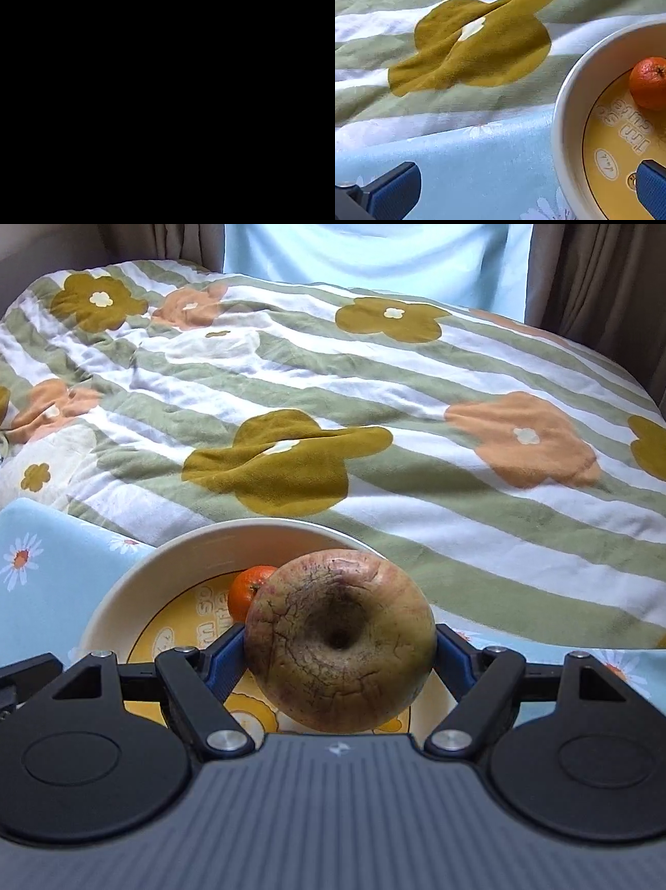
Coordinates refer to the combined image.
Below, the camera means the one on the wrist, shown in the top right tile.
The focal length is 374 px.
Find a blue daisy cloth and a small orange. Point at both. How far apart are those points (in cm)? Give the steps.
Blue daisy cloth: at (474, 186), depth: about 24.2 cm
Small orange: at (655, 83), depth: about 23.9 cm
Offset in the image plane: about 13.9 cm
Depth offset = 24.2 - 23.9 = 0.3 cm
Total distance = sqrt(offset in the image plane^2 + depth offset^2) = sqrt(13.9^2 + 0.3^2) = 13.9 cm
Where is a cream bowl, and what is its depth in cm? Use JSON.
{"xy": [569, 86], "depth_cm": 24.1}
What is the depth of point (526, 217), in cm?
22.5
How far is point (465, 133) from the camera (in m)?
0.27
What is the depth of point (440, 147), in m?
0.26
